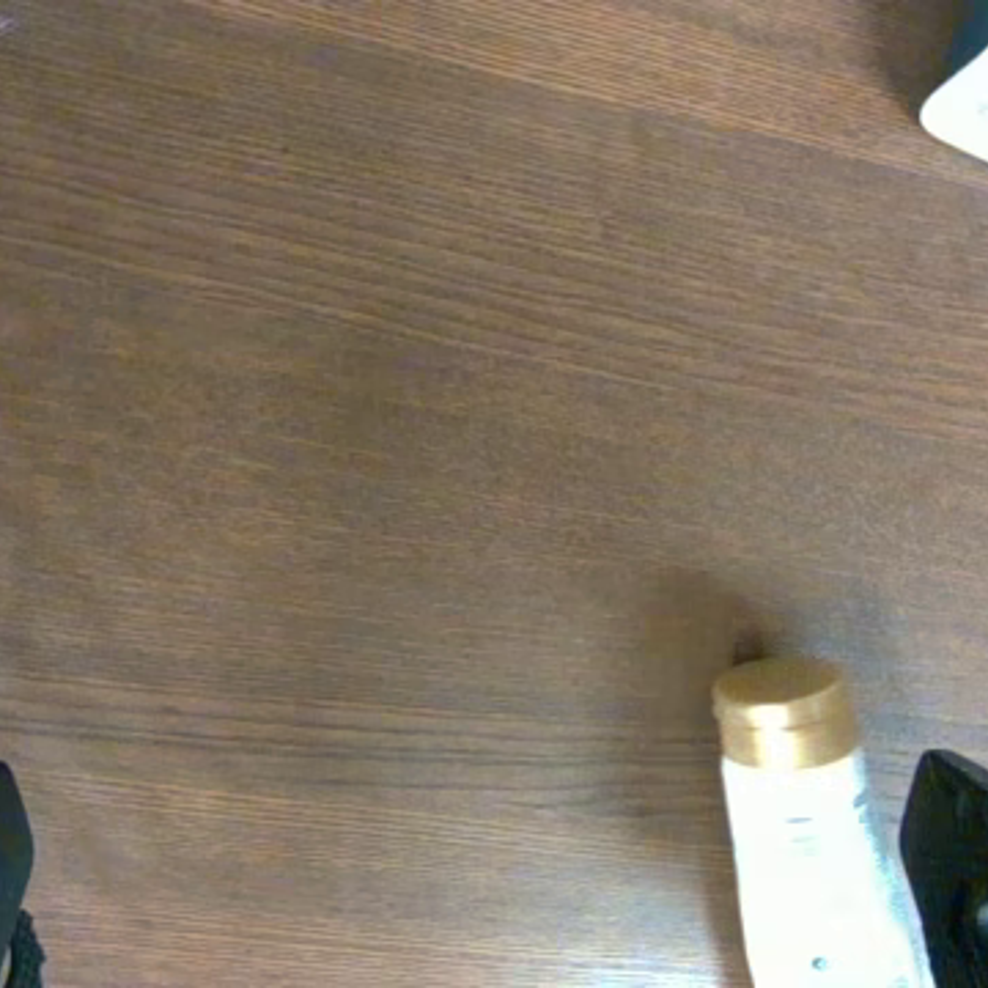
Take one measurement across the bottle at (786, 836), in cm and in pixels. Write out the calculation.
Real size ≈ 5.6 cm
Endpoints: (734, 848), (873, 817)
Size in the image = √((873 - 734)² + (848 - 817)²) = 142 px
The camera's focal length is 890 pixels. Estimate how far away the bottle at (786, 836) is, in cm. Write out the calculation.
Depth = focal length × real size / size in the image = 890 × 5.6 / 142 = 35.1 cm
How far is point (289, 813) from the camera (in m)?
0.331
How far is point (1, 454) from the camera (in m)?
0.311
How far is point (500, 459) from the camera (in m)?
0.338
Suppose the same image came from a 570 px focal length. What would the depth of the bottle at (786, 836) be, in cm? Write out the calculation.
Depth = focal length × real size / size in the image = 570 × 5.6 / 142 = 22.5 cm
